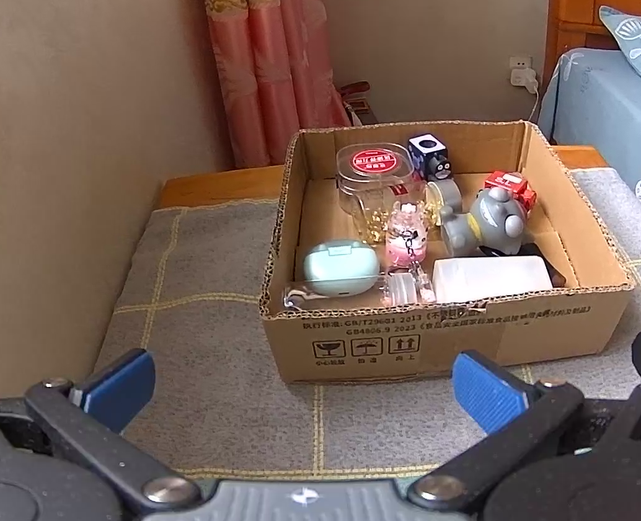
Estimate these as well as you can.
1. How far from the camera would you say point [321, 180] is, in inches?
19.2 inches or so.
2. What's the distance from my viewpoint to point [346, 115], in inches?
About 50.2 inches from the camera.
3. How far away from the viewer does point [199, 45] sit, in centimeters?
I'd estimate 70.6 centimeters.
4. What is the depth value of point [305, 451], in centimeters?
About 28.9 centimeters from the camera.
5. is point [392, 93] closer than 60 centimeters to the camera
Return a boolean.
false
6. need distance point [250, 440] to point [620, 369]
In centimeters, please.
That's roughly 28.3 centimeters.
